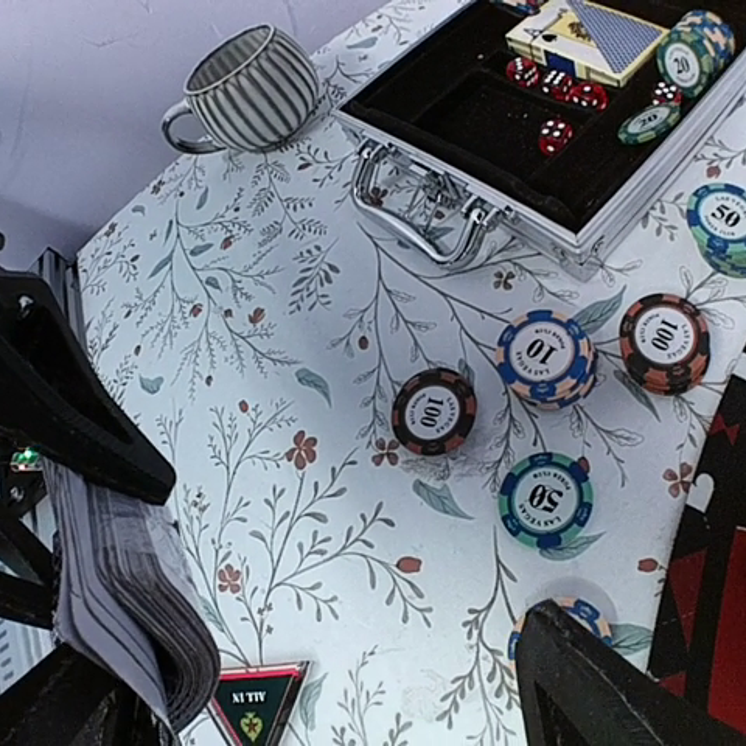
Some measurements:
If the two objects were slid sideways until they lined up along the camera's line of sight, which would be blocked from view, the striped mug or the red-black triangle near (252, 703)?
the striped mug

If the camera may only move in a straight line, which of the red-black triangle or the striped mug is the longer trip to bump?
the striped mug

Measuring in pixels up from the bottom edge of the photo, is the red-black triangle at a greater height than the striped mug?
no

